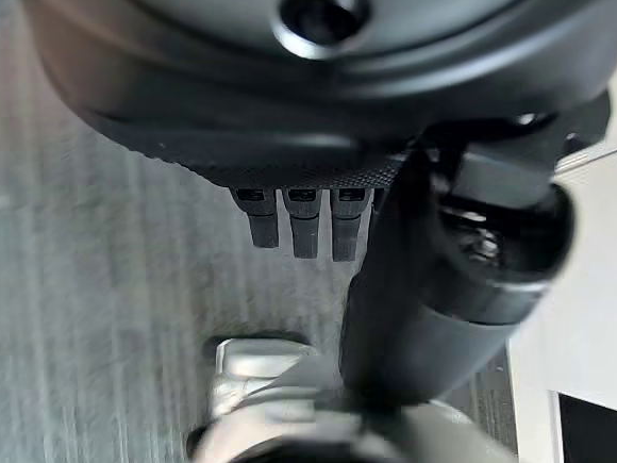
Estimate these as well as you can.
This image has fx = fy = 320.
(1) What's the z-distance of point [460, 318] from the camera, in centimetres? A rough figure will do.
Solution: 6
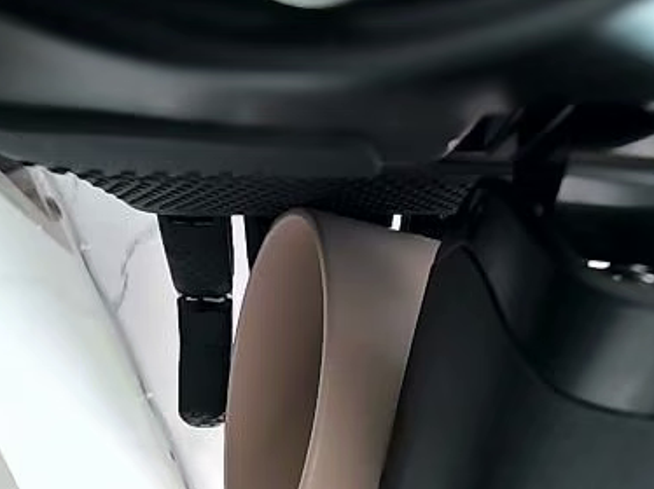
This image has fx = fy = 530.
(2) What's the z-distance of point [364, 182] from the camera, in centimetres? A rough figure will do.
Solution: 10
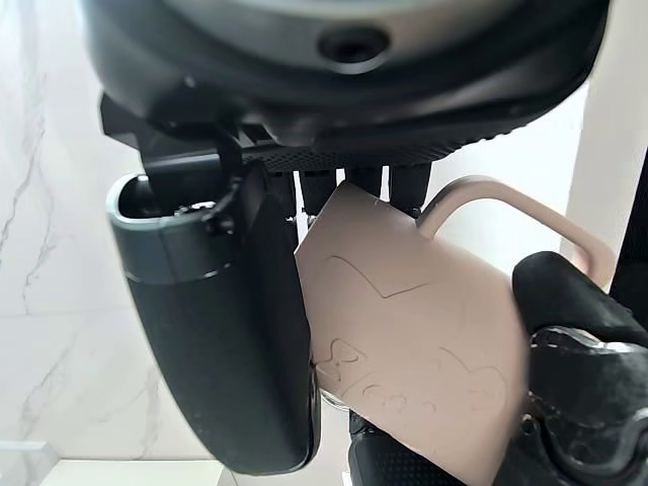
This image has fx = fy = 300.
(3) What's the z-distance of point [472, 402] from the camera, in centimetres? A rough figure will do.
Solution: 10
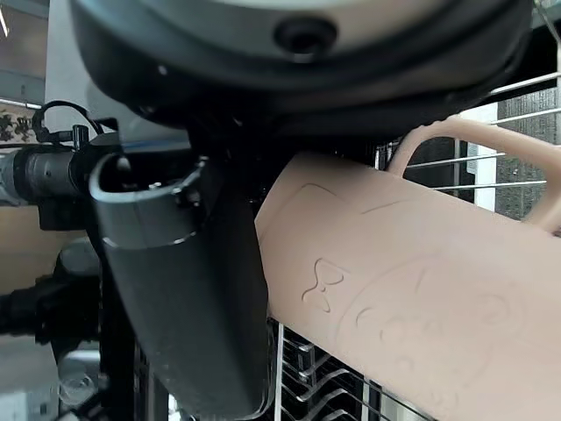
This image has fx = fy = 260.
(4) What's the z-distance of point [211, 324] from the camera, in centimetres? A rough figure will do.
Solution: 7
